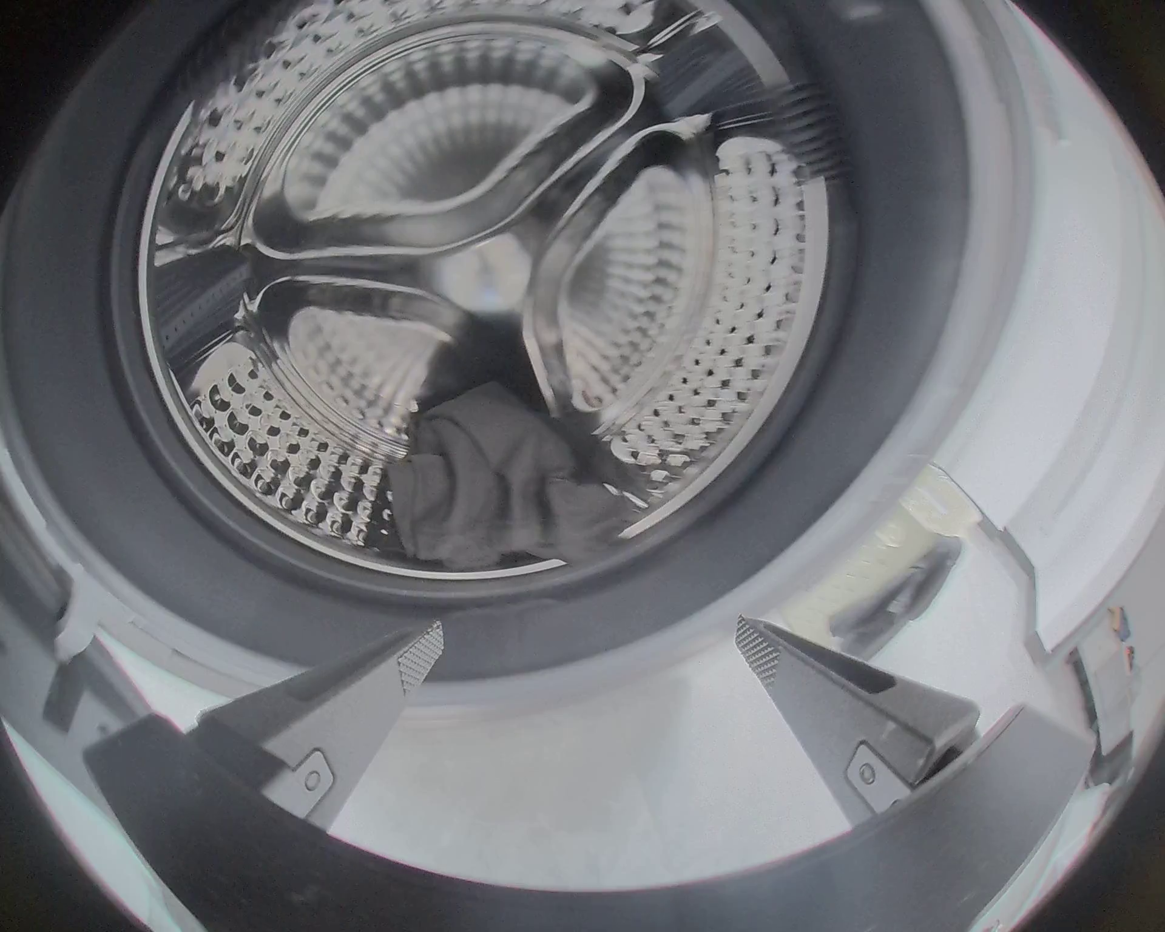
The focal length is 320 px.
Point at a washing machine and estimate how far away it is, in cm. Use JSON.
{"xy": [584, 464], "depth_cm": 22.9}
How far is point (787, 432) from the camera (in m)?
0.155
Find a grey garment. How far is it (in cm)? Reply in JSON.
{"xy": [491, 483], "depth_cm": 20.1}
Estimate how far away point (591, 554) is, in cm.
21.8
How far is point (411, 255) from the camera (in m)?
0.230
